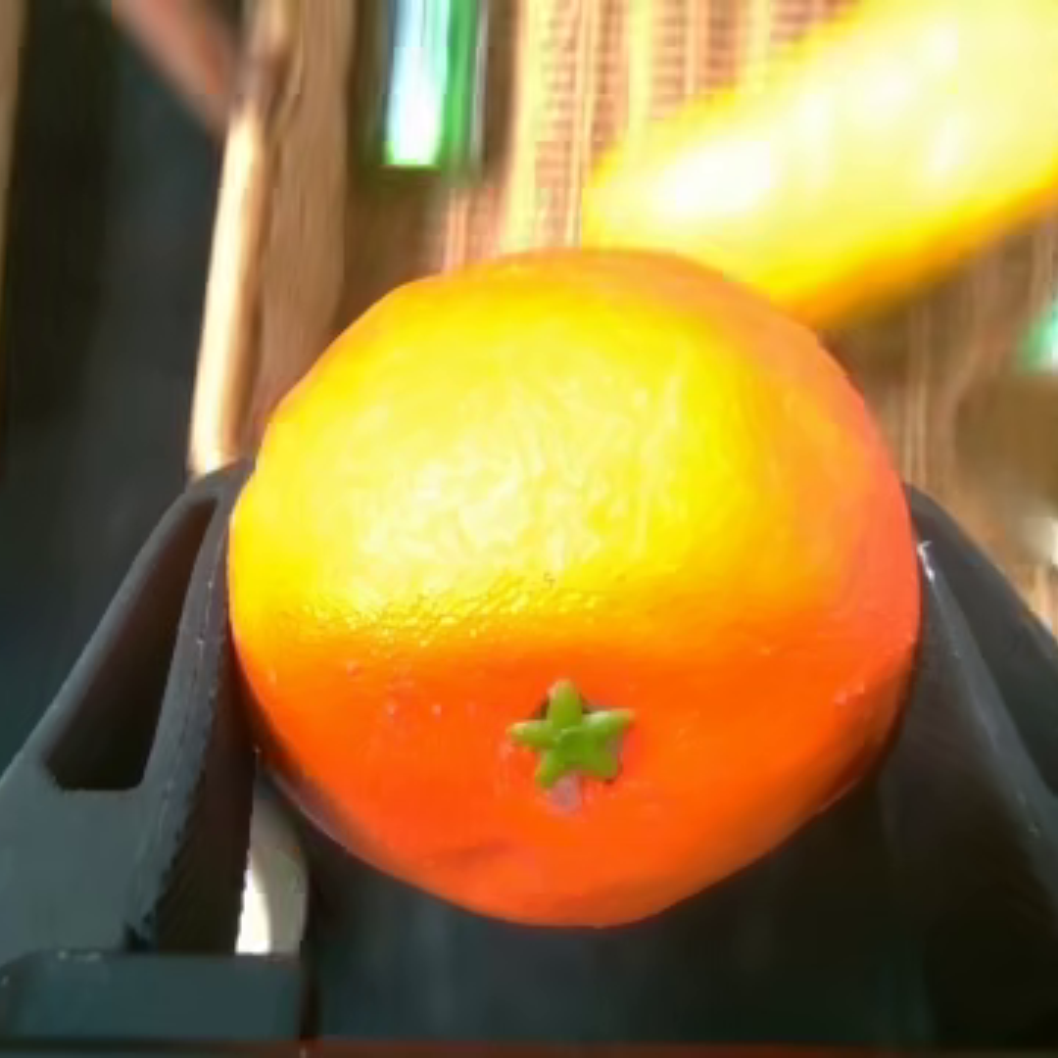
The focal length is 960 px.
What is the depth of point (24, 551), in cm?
25.5
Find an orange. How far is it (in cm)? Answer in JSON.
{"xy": [577, 562], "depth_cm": 8.4}
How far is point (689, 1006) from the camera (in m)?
0.237
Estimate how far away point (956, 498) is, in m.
0.235
